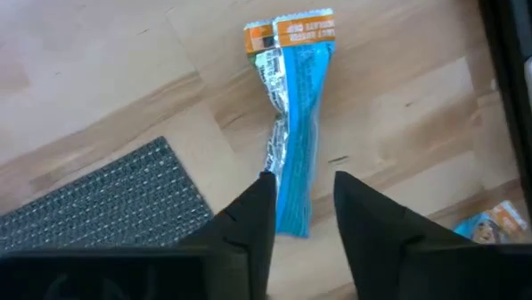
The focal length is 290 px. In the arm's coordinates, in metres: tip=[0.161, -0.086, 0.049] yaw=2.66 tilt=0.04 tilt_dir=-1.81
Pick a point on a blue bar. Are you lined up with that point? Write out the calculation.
Blue bar: at (294, 131)
Spot straight below the gripper: (306, 155)
Gap right in the image: about -0.006 m
Gap up in the image: about 0.012 m
Image right, in the arm's axes = (cos(yaw), sin(yaw)) = (cos(2.66), sin(2.66)) = (-0.886, 0.463)
Image up, in the arm's axes = (-sin(yaw), cos(yaw)) = (-0.463, -0.886)
Move = gap right * image right + gap up * image up = -0.006 * (-0.886, 0.463) + 0.012 * (-0.463, -0.886) = (0.000, -0.013) m
New position = tip + move = (0.161, -0.086) + (0.000, -0.013) = (0.161, -0.099) m
Distance to move = sqrt(0.000^2 + (-0.013)^2) = 0.013 m
Lined up (within 0.02 m)? 0.013 < 0.02, so yes
